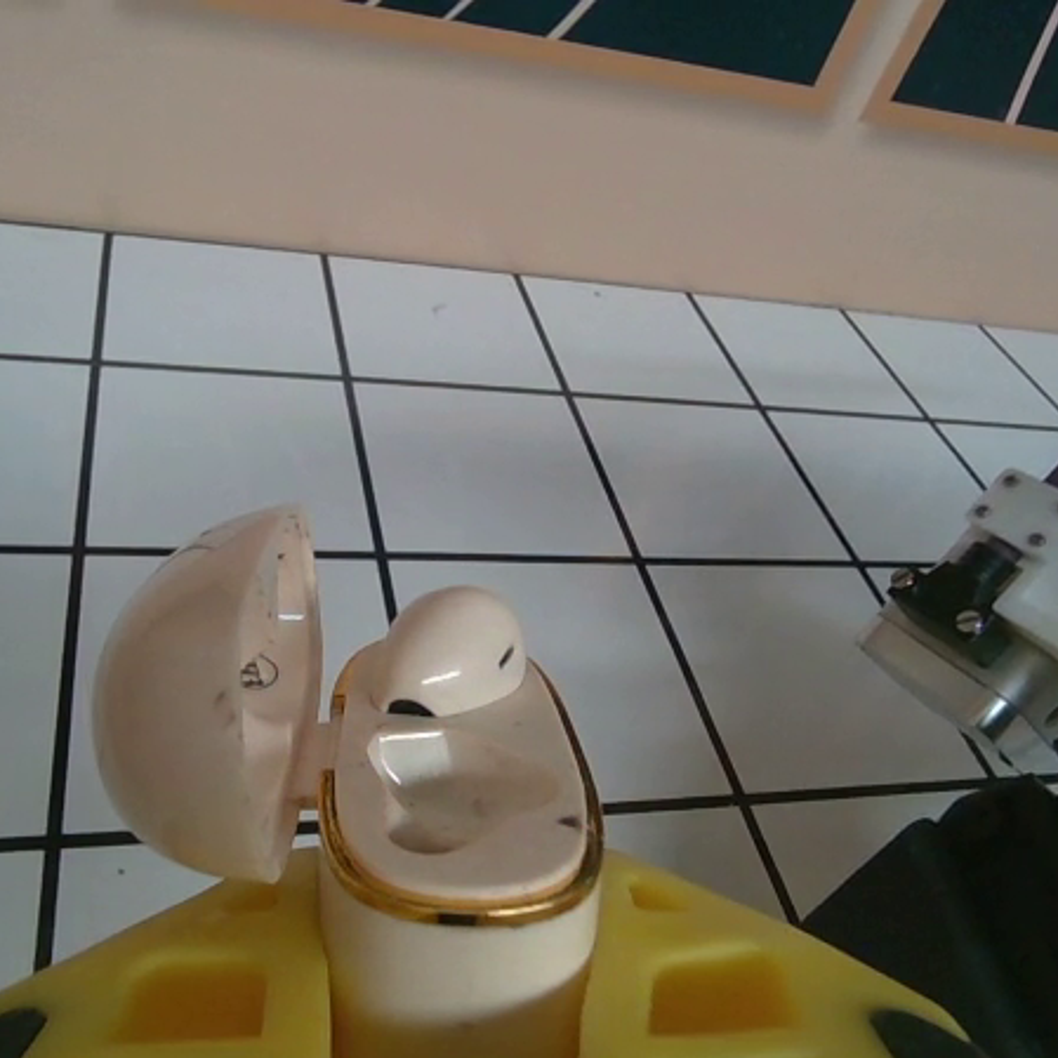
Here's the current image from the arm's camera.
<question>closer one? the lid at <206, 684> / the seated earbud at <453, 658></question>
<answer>the lid</answer>
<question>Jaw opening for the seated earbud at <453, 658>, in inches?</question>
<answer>roughly 0.6 inches</answer>
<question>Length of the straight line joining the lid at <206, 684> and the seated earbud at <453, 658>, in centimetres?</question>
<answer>roughly 3.2 centimetres</answer>
